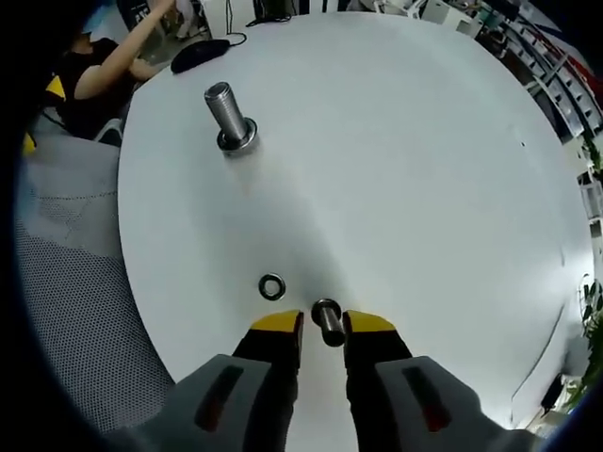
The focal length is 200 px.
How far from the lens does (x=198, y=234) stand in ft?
0.479

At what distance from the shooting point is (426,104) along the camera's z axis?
184 mm

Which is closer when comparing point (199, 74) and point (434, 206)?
point (434, 206)

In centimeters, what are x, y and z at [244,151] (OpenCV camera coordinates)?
(-6.3, -6.7, 16.3)

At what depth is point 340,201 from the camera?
0.153m

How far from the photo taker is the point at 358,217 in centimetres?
15.1

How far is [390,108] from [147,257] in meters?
0.294

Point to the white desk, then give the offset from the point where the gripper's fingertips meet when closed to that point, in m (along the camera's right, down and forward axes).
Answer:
[405,161], offset (0.073, -0.114, 0.035)

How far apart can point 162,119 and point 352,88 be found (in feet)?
0.812

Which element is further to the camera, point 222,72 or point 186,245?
point 222,72

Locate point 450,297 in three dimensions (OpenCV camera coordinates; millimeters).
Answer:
(120, 64, 136)

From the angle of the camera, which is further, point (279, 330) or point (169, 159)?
point (169, 159)

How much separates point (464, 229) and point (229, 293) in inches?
8.46

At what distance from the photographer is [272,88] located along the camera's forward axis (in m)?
0.183

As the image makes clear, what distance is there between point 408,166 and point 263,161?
0.130m

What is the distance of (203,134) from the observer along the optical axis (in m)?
0.169

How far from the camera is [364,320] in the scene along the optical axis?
94 mm

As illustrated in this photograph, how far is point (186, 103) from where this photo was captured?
18.3cm
